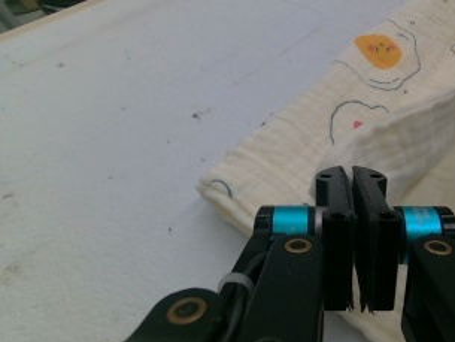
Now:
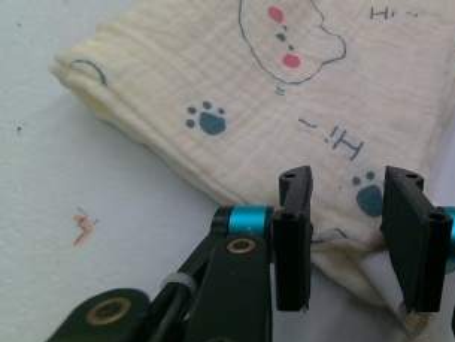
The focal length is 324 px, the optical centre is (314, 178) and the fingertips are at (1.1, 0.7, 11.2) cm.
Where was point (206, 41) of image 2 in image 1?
[305, 154]
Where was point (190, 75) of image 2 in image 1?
[292, 183]
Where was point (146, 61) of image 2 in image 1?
[260, 176]
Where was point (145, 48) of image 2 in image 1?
[259, 165]
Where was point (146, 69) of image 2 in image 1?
[260, 181]
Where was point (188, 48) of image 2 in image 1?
[291, 162]
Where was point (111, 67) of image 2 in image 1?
[235, 183]
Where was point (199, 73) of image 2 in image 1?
[299, 181]
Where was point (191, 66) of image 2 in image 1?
[293, 176]
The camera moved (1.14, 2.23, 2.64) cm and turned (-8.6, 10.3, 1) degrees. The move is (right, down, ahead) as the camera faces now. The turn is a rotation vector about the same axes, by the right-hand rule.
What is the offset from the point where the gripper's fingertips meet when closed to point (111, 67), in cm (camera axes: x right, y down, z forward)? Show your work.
In image 1: (235, 183)
Lens distortion: small
Corrected for the turn = (235, 183) rotated by (8.6, -10.3, -1) degrees = (168, 135)
Parallax in y = 135 - 67 = 68 px
Pixels from centre = 135 - 178 = -43 px
Depth = (focal length * move down - pixels from centre * move ahead) / parallax = (324 * 2.23 - (-43) * 2.64) / 68 = (722.52 - (-113.52)) / 68 = 836.04 / 68 = 12.3 cm
Right of the camera = (x - centre x) * depth / focal length = (111 - 314) * 12.3 / 324 = -7.7 cm
Down from the camera = (y - centre y) * depth / focal length = (67 - 178) * 12.3 / 324 = -4.2 cm
Offset = (right, down, depth) - fingertips = (-7.7, -4.2, 12.3) - (1.1, 0.7, 11.2) = (-8.8, -4.9, 1.1) cm
Between the fingers? no
